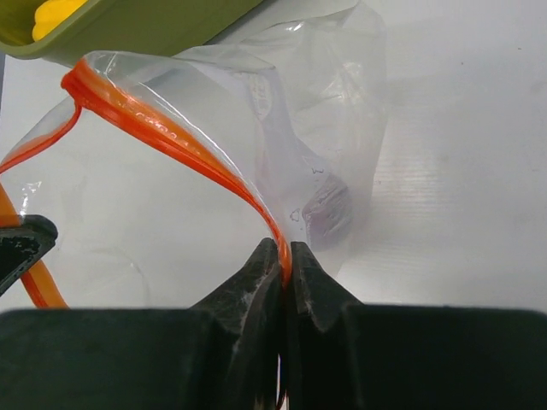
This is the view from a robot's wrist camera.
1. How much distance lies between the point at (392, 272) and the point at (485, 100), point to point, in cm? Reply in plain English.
Between the point at (392, 272) and the point at (485, 100), the distance is 19.6 cm.
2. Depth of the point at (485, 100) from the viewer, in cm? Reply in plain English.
The camera is separated from the point at (485, 100) by 35.6 cm.
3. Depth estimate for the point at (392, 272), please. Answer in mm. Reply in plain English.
The z-distance from the camera to the point at (392, 272) is 376 mm.
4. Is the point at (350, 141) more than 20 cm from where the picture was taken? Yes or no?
Yes
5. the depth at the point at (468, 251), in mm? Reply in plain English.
Along the camera's viewing axis, the point at (468, 251) is 351 mm out.
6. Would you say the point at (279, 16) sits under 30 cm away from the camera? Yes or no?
No
